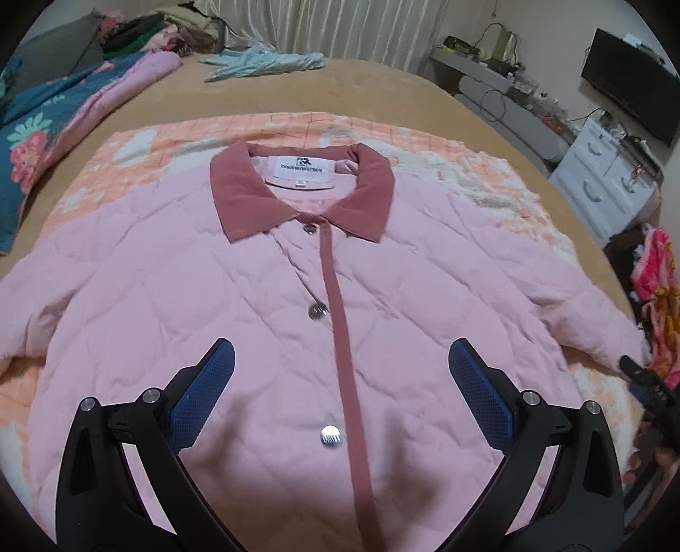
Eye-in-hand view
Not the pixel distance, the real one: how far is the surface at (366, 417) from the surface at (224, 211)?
0.231m.
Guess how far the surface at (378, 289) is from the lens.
0.229m.
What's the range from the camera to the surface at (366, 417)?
0.163m.
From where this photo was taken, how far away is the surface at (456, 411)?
0.172m.
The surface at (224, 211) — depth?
0.249m.
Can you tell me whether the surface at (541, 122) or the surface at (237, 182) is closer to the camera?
The surface at (237, 182).
